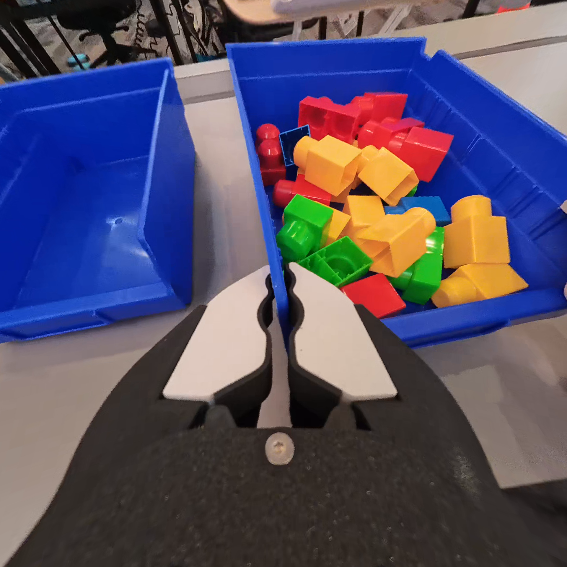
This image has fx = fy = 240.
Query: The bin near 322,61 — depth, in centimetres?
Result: around 25.0 centimetres
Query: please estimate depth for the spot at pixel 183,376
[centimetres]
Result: around 6.8 centimetres
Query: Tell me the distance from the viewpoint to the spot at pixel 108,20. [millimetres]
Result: around 1865 millimetres
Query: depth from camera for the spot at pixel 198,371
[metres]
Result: around 0.069 metres
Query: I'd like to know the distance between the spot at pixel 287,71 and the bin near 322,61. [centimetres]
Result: around 3.8 centimetres
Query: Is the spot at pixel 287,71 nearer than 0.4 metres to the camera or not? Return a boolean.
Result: true
